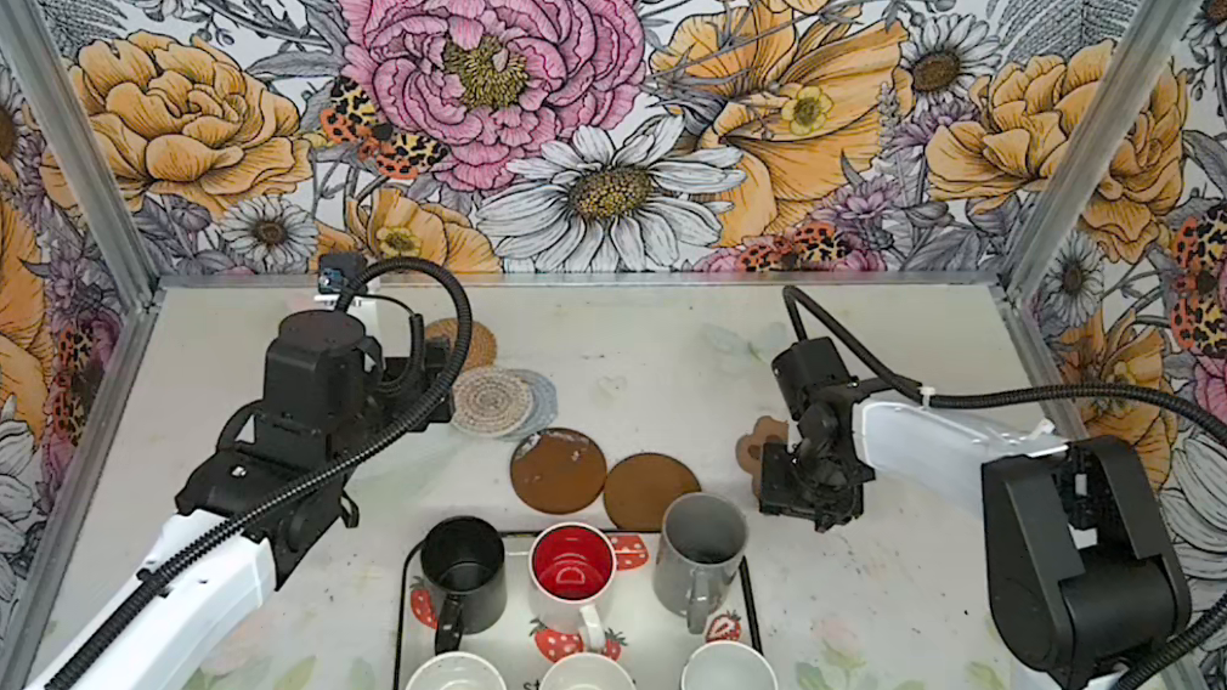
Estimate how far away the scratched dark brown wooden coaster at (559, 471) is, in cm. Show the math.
Edges: (511, 487), (607, 455)
Real span: about 11.4 cm
Span in pixels = sqrt((607 - 511)^2 + (487 - 455)^2) = 101 px
Focal length: about 920 px
Depth = focal length * real span / span in pixels = 920 * 11.4 / 101 = 103.8 cm
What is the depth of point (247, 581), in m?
0.535
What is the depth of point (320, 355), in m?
0.582
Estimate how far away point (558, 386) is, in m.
1.130
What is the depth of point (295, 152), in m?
1.136
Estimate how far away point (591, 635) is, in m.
0.858
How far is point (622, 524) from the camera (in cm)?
100.1
